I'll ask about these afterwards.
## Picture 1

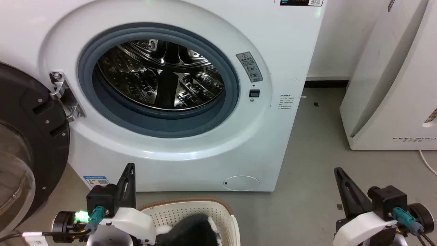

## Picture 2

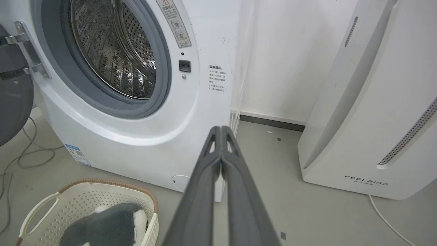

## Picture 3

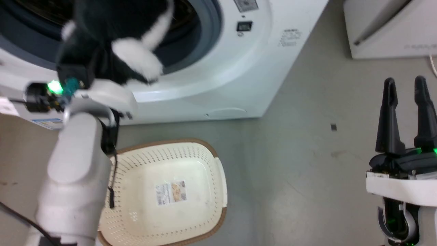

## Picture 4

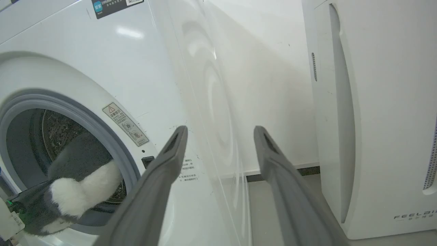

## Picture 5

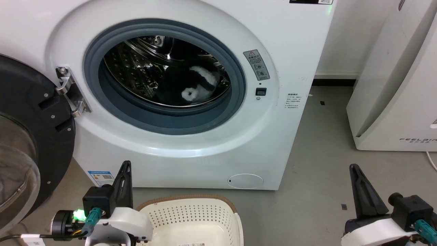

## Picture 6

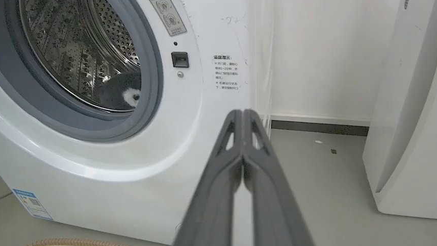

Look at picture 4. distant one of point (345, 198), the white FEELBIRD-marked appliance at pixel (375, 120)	Point (345, 198)
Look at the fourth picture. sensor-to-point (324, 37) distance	380 mm
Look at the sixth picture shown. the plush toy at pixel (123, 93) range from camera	563 mm
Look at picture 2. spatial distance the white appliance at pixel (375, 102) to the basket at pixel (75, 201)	878 mm
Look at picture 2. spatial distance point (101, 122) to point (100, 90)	99 mm
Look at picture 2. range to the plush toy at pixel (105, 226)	421 mm
